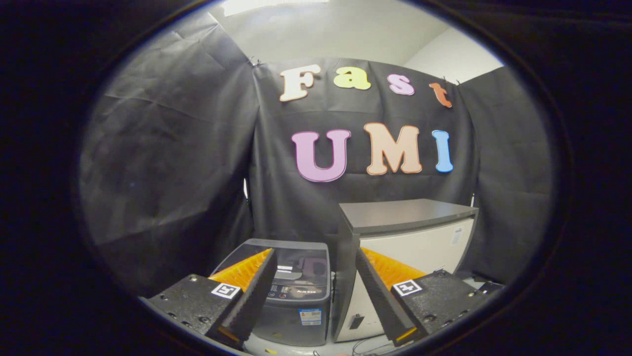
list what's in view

Two gripper fingers with square markers, a grey top-loading machine, a white cabinet with a dark top, black curtains and colourful letters.

Checking: how far is the small grey top-loading washing machine @ 296,291 from my camera right now? [mm]

332 millimetres

What depth would a depth sensor at the camera report for the taller white cabinet @ 409,247? [mm]

267 millimetres

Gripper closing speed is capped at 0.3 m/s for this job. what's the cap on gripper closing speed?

The gripper closing speed is capped at 0.3 m/s.

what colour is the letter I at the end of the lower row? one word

Blue

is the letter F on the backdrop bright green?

No, the F is a pale cream or peach colour.

